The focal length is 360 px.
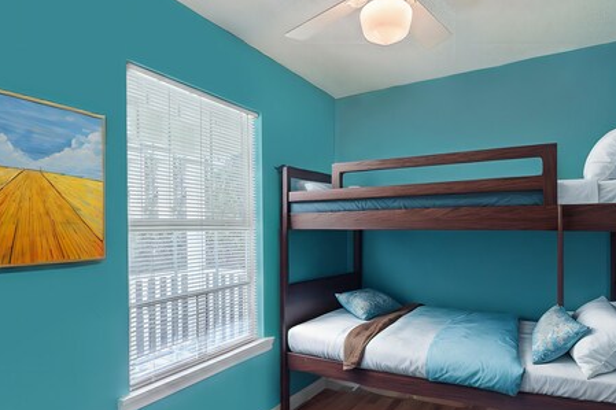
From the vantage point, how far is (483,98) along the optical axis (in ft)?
9.49

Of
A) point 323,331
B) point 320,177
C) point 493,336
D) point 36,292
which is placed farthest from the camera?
point 320,177

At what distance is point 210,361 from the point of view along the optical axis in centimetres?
215

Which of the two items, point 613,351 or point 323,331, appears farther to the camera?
point 323,331

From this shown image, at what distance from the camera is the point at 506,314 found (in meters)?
2.59

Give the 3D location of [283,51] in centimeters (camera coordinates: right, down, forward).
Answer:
(-15, -107, 268)

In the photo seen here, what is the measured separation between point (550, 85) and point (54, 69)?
305cm

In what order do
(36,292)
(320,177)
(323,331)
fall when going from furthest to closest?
(320,177) → (323,331) → (36,292)

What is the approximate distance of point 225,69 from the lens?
7.88ft

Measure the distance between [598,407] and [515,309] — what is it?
3.76 ft

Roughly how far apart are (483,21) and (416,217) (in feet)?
4.24

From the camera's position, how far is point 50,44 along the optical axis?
5.32 feet

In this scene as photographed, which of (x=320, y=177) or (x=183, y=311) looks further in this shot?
(x=320, y=177)

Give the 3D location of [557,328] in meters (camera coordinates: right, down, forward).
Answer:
(1.32, 0.65, 1.76)

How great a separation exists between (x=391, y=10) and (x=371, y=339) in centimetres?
180

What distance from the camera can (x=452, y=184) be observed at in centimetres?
200

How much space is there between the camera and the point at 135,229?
1.90m

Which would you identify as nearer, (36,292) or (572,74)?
(36,292)

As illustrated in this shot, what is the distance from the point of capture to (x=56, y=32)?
5.39ft

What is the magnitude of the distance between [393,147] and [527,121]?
111 centimetres

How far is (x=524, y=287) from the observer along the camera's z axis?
8.57 ft

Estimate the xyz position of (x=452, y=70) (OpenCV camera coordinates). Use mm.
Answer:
(1198, -1098, 2954)

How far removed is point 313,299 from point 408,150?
1565mm
